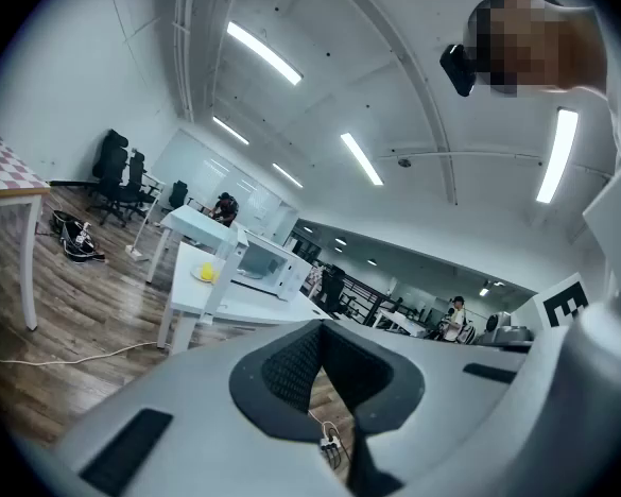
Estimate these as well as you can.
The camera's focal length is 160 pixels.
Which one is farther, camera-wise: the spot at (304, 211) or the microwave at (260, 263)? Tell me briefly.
That would be the spot at (304, 211).
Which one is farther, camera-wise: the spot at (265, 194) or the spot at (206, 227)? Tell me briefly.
That would be the spot at (265, 194).
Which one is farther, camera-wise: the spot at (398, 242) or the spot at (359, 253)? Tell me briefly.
That would be the spot at (359, 253).
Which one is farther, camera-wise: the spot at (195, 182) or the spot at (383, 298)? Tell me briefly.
That would be the spot at (195, 182).
